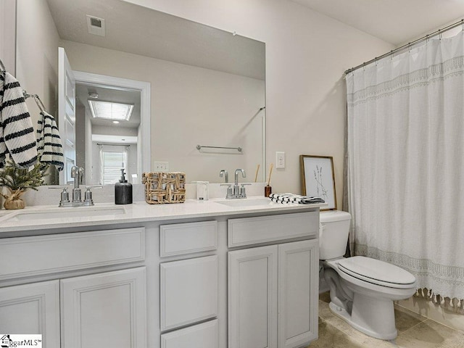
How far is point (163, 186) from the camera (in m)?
1.457
